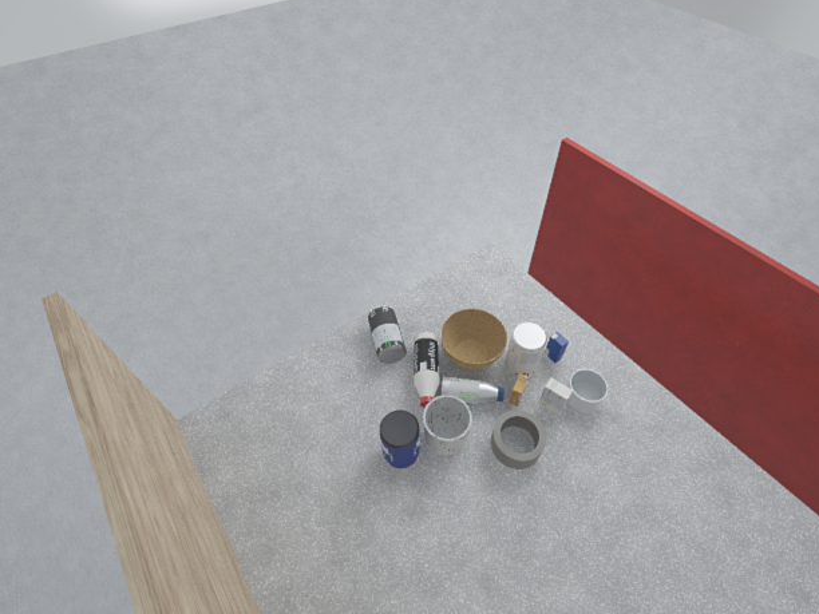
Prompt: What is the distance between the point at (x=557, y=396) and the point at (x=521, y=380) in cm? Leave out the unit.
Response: 7.8

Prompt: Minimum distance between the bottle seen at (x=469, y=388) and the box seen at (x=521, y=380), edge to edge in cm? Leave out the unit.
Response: 1.5

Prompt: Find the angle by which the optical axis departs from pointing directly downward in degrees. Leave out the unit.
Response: 38

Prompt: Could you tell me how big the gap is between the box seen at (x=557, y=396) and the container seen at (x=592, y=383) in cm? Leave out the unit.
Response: 1.2

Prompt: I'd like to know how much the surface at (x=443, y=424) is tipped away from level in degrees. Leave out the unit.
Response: 1

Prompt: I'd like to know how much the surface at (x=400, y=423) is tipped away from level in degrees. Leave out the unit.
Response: 0

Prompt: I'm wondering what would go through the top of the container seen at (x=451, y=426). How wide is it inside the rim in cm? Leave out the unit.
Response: 8.6

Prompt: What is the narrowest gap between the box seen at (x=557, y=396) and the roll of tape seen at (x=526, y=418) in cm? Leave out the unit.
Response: 5.5

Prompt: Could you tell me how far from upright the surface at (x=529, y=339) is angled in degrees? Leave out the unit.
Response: 90

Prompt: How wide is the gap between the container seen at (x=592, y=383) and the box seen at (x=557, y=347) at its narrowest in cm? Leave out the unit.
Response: 5.5

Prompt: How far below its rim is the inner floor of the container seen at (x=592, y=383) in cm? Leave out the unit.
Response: 4.7

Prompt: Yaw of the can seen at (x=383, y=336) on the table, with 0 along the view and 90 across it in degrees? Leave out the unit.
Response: 13

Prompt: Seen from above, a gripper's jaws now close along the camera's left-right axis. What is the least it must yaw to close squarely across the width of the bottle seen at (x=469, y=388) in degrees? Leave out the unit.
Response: 80

